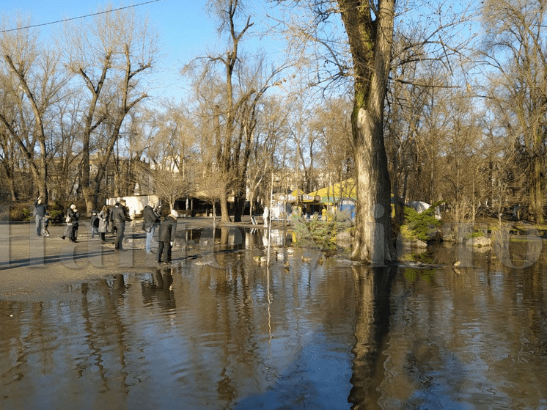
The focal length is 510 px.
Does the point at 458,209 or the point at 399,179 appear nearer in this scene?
the point at 458,209

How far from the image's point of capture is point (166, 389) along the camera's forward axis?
4803 mm

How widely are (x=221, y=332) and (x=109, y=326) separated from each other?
164 centimetres

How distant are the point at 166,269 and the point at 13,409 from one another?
908 centimetres

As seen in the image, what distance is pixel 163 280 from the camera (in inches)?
455

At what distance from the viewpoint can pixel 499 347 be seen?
6.32 meters

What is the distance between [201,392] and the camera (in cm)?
474

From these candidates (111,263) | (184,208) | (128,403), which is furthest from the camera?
(184,208)

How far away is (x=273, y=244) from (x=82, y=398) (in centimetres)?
1765

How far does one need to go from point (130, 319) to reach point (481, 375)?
4.90 meters

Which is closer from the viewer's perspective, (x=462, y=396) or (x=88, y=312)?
(x=462, y=396)

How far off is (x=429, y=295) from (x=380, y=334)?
335cm

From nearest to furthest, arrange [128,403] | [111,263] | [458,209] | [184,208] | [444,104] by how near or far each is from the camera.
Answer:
[128,403], [111,263], [458,209], [444,104], [184,208]

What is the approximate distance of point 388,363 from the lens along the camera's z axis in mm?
5653

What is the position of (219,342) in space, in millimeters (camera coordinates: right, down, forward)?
(-679, 1728, 6445)

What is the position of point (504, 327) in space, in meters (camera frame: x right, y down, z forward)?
(3.31, 1.76, 7.37)

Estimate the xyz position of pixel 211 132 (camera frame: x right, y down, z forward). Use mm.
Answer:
(-4286, -5018, 35546)

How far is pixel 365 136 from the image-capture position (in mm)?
14763

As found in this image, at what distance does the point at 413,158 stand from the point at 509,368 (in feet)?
117

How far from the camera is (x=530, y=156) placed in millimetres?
35934

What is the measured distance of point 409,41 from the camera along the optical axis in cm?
1447

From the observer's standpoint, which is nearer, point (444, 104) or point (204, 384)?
point (204, 384)

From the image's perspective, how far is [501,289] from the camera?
10.9 metres
